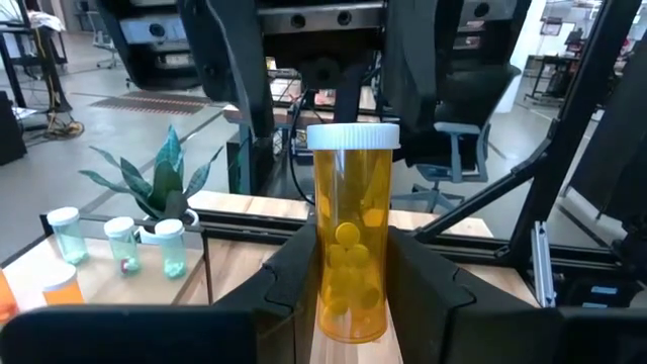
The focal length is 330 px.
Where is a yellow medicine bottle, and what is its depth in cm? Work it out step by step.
Pixel: (354, 147)
Endpoints: (353, 123), (353, 343)
Size in pixels = 343 - 123 = 220 px
Real size ≈ 6.3 cm
Distance from the camera = focal length * real size / size in pixels = 330 * 6.3 / 220 = 9.4 cm
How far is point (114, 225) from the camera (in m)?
0.337
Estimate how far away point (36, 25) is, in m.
3.496
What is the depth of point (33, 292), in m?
0.325
